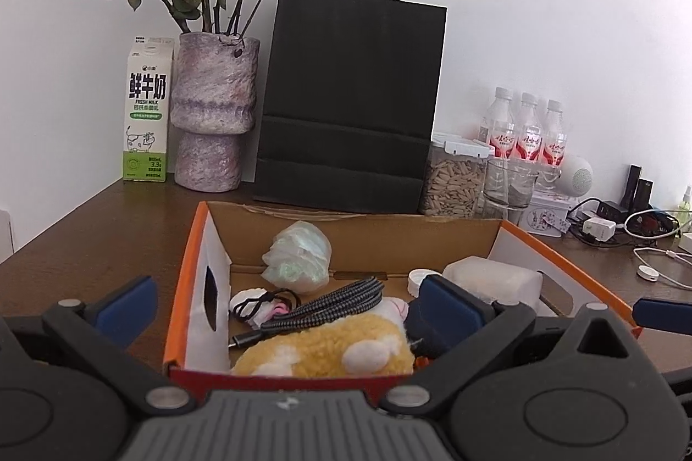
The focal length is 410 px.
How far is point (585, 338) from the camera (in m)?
0.07
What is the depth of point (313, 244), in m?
0.35
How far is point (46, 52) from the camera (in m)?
0.69
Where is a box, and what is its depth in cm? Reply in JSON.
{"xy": [230, 236], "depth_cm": 38.6}
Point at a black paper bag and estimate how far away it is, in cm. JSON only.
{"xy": [352, 85], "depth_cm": 58.2}
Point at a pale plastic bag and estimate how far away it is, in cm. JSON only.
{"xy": [299, 254], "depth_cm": 33.9}
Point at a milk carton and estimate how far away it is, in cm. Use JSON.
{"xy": [147, 105], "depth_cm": 61.3}
